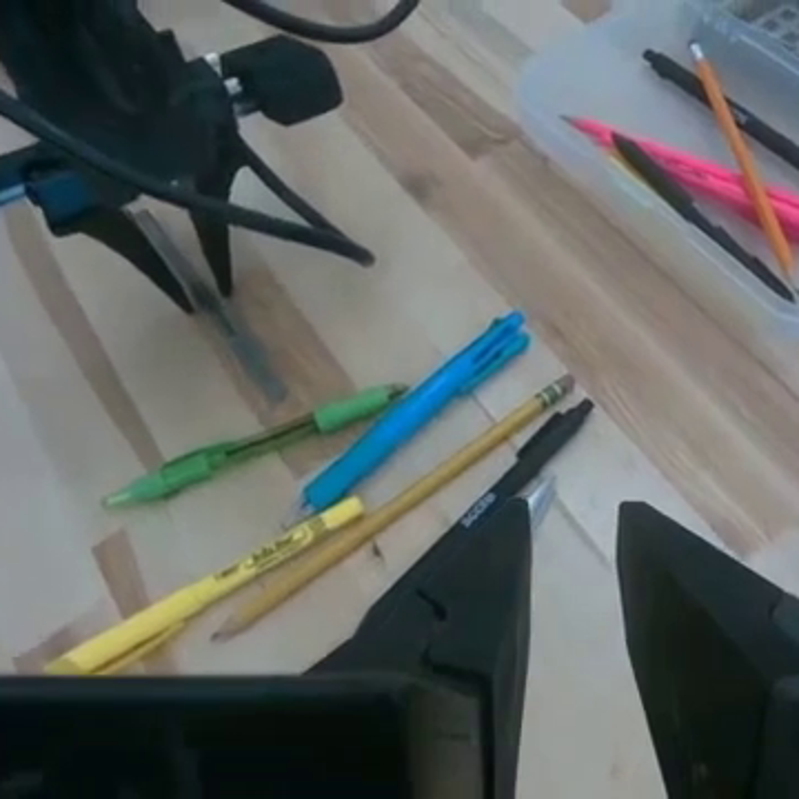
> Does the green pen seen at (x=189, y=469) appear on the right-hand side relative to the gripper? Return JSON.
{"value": false}
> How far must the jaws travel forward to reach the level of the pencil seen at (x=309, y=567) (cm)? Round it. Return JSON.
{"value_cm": 16}
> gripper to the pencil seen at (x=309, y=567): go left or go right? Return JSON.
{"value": "left"}
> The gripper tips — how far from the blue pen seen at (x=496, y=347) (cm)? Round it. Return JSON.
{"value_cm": 24}
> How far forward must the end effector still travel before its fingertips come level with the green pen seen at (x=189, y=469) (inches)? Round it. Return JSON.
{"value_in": 8}
